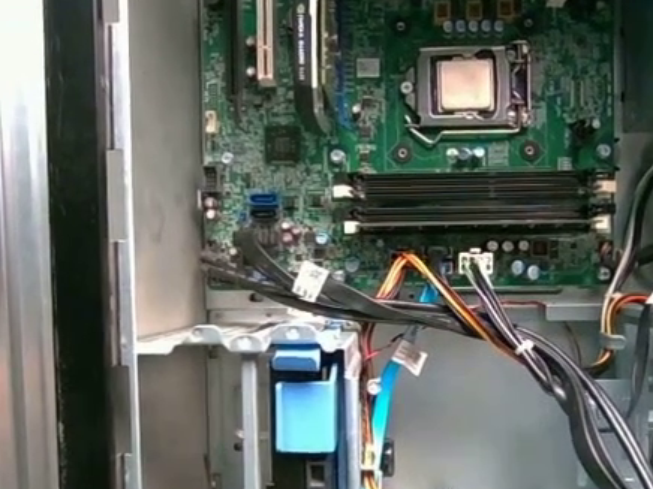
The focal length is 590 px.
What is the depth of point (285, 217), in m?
0.354
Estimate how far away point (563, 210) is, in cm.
34.3
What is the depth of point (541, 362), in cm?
29.7
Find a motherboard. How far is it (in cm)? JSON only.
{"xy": [409, 90], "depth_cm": 34.7}
